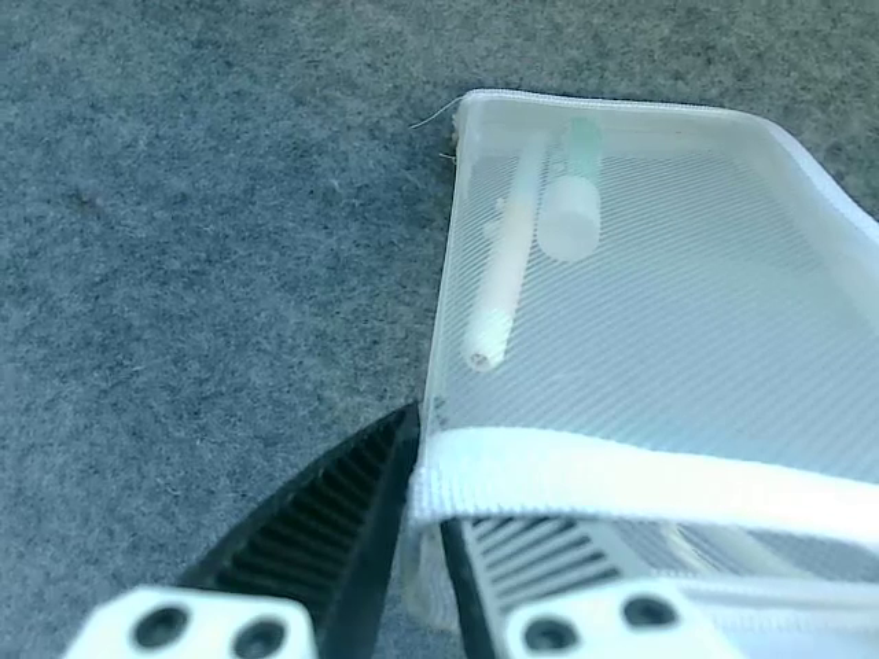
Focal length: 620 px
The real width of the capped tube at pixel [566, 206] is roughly 2.2 cm.
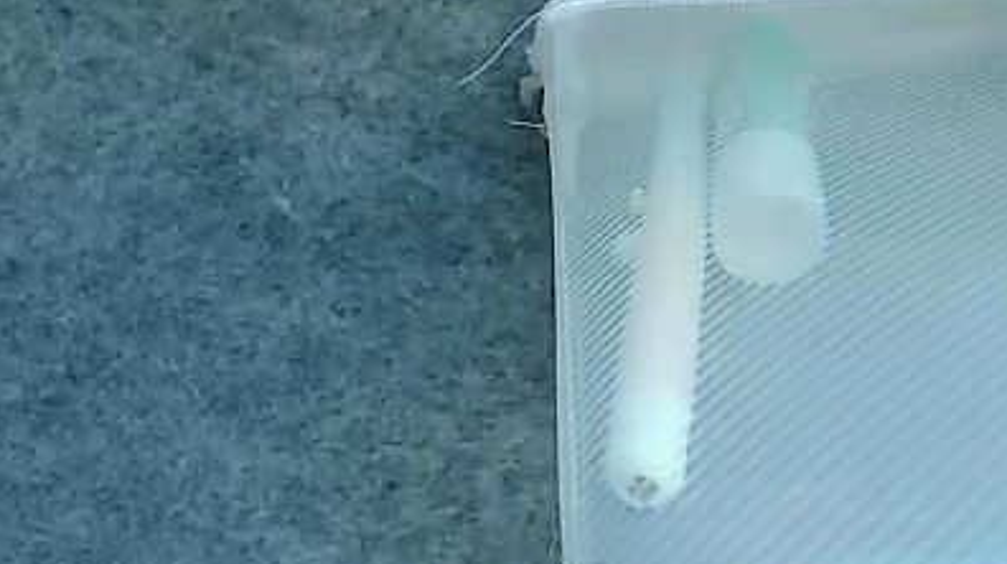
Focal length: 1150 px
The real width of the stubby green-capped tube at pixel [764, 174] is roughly 2.2 cm.
